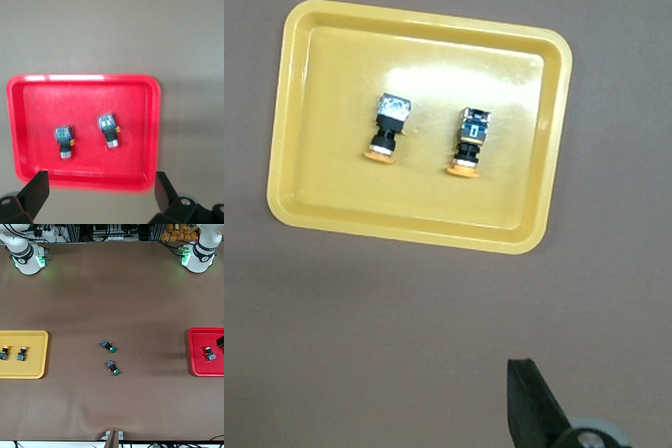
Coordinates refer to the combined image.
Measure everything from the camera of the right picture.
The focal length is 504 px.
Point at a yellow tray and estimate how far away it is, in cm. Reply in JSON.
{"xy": [416, 230], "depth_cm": 60.2}
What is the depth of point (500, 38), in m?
0.582
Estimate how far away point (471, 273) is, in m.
0.626
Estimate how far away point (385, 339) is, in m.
0.637
